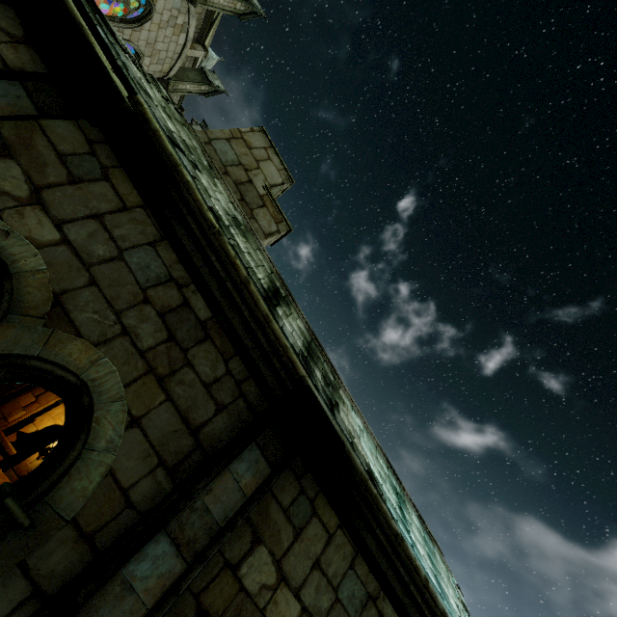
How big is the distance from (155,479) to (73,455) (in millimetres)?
597

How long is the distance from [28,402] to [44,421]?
865mm

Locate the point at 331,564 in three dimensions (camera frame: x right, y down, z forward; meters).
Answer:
(0.23, 2.55, 3.08)

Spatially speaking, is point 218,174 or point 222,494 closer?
point 222,494

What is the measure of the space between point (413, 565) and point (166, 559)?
8.79 ft

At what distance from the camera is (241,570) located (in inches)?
102

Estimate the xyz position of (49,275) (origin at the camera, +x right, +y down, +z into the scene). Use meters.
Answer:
(-1.96, -0.25, 2.34)

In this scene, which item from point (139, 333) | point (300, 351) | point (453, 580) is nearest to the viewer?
point (139, 333)

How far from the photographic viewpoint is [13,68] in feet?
8.91

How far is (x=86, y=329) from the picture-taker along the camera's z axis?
94.1 inches

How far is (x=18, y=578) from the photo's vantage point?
1841mm

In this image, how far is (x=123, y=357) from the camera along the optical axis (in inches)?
98.0

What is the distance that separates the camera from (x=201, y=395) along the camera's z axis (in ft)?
9.09

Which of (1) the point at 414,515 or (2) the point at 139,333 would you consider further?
(1) the point at 414,515

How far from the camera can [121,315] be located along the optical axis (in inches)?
101

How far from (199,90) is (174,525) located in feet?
91.6

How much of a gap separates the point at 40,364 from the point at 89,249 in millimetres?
973

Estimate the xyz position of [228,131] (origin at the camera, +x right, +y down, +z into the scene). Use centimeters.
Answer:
(-155, -341, 595)

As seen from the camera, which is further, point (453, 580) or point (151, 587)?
point (453, 580)

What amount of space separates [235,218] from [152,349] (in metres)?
2.81

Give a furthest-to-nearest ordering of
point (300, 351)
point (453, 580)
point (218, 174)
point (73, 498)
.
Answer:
point (453, 580) > point (218, 174) > point (300, 351) > point (73, 498)

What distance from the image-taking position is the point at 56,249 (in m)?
2.41

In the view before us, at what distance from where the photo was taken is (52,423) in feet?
36.0
